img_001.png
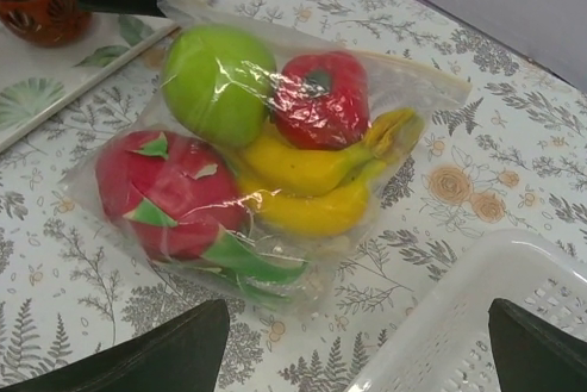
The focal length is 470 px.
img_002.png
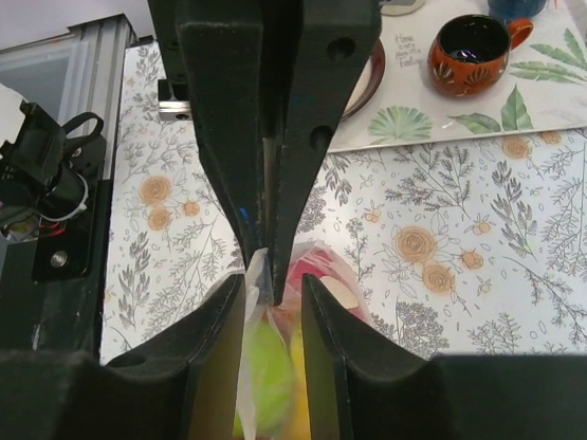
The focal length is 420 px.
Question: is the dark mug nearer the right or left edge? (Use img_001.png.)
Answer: left

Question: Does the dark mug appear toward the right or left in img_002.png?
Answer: right

